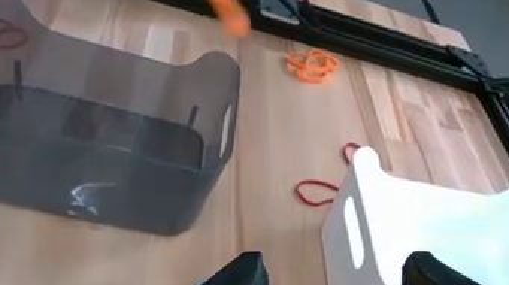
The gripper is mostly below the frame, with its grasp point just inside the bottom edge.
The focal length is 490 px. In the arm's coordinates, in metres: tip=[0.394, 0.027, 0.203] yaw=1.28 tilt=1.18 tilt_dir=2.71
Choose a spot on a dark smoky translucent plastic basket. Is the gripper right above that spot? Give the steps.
Dark smoky translucent plastic basket: at (117, 127)
Going straight down, the gripper lands: below the image
Offset right in the image ~ -0.103 m
Offset up in the image ~ 0.264 m
Image right, in the arm's axes = (cos(yaw), sin(yaw)) = (cos(1.28), sin(1.28)) = (0.287, 0.958)
Image up, in the arm's axes = (-sin(yaw), cos(yaw)) = (-0.958, 0.287)
Move = offset right * image right + offset up * image up = -0.103 * (0.287, 0.958) + 0.264 * (-0.958, 0.287) = (-0.282, -0.023) m
Target = tip + move = (0.394, 0.027) + (-0.282, -0.023) = (0.112, 0.004) m
Length of the move = sqrt((-0.282)**2 + (-0.023)**2) = 0.283 m
Lined up (within 0.02 m)? 0.283 >= 0.02, so no
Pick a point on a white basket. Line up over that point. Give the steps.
White basket: at (396, 217)
Going straight down, the gripper lands: below the image
Offset right in the image ~ 0.144 m
Offset up in the image ~ 0.229 m
Image right, in the arm's axes = (cos(yaw), sin(yaw)) = (cos(1.28), sin(1.28)) = (0.287, 0.958)
Image up, in the arm's axes = (-sin(yaw), cos(yaw)) = (-0.958, 0.287)
Move = offset right * image right + offset up * image up = 0.144 * (0.287, 0.958) + 0.229 * (-0.958, 0.287) = (-0.178, 0.204) m
Target = tip + move = (0.394, 0.027) + (-0.178, 0.204) = (0.216, 0.231) m
Length of the move = sqrt((-0.178)**2 + 0.204**2) = 0.271 m
Lined up before moving (within 0.02 m)? 0.271 >= 0.02, so no
